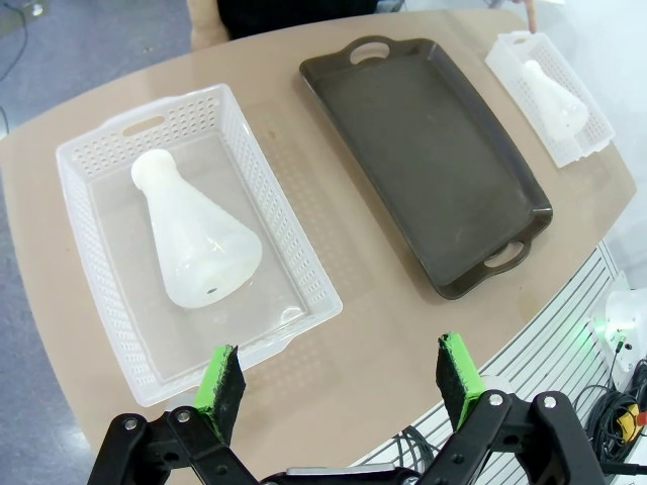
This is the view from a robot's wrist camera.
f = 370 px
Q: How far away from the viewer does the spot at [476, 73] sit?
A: It's roughly 60.8 cm from the lens.
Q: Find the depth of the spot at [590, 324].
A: Depth: 69.6 cm.
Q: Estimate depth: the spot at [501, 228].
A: Roughly 51.1 cm.
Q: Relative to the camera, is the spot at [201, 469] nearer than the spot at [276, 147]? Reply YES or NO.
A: YES
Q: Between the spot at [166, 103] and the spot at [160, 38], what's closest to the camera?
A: That would be the spot at [166, 103].
